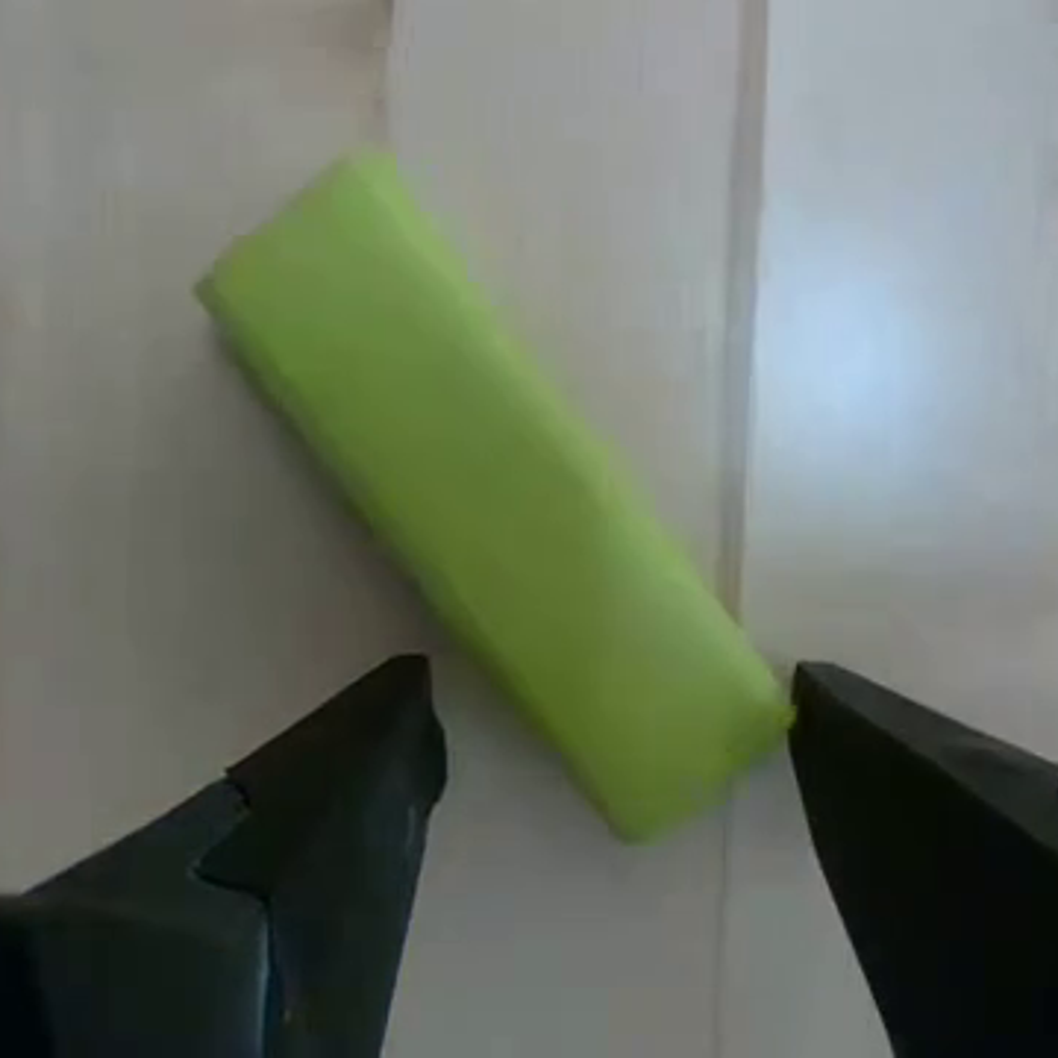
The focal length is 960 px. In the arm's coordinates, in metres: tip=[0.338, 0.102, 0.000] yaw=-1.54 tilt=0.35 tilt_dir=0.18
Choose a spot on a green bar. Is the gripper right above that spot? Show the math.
Green bar: pixel (492, 492)
Where the gripper would land: (625, 693)
Offset right in the picture ≈ -0.014 m
Offset up in the picture ≈ 0.022 m
Picture right, in the arm's axes = (cos(yaw), sin(yaw)) = (cos(-1.54), sin(-1.54)) = (0.031, -1.000)
Picture up, in the arm's axes = (-sin(yaw), cos(yaw)) = (1.000, 0.031)
Move = offset right · picture right + offset up · picture up = -0.014 · (0.031, -1.000) + 0.022 · (1.000, 0.031) = (0.022, 0.015) m
New position = tip + move = (0.338, 0.102) + (0.022, 0.015) = (0.360, 0.117) m
Distance to move = √(0.022² + 0.015²) = 0.027 m
Lined up (within 0.02 m)? 0.027 ≥ 0.02, so no
